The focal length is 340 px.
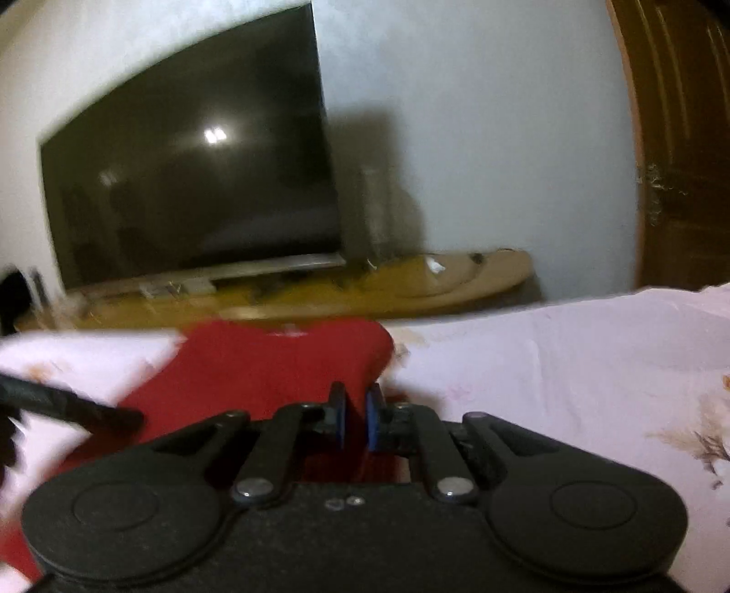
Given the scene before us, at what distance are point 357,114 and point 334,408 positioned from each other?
3.566ft

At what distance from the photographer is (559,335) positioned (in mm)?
328

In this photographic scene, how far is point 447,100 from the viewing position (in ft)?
2.967

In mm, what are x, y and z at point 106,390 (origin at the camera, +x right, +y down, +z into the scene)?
(-311, 91, 320)

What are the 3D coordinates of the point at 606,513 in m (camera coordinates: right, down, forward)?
(0.043, 0.036, 0.042)

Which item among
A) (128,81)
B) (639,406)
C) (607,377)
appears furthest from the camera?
(128,81)

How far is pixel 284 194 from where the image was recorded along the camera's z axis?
836 millimetres

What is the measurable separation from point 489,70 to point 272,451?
1.202 meters

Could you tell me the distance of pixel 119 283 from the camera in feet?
3.289

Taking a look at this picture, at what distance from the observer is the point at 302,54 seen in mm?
683

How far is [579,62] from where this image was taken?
748 mm

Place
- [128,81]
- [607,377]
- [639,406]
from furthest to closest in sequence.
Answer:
[128,81], [607,377], [639,406]

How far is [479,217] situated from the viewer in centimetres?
103.5

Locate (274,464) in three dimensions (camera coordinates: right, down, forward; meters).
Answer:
(-0.019, 0.031, 0.065)

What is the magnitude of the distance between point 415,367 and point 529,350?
0.117m

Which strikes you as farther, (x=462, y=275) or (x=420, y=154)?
(x=420, y=154)

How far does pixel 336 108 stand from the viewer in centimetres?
95.8

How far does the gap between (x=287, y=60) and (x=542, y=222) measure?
3.029 ft

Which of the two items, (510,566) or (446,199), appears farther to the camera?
(446,199)

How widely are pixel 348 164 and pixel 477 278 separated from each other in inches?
21.78

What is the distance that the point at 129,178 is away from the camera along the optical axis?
2.787 ft

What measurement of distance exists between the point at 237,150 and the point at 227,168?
0.056 metres
